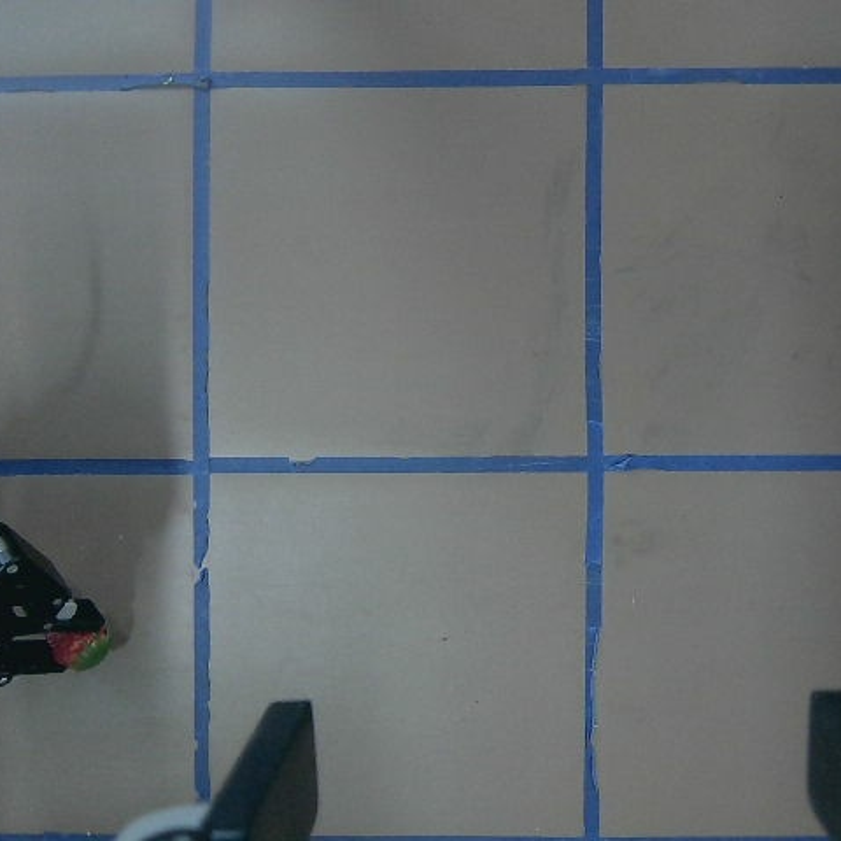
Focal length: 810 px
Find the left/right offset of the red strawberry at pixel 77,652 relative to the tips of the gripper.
Something like 9.7 in left.
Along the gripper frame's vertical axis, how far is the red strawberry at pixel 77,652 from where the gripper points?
You'd move 3.9 in down.
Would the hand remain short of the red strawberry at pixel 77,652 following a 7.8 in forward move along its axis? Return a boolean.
true
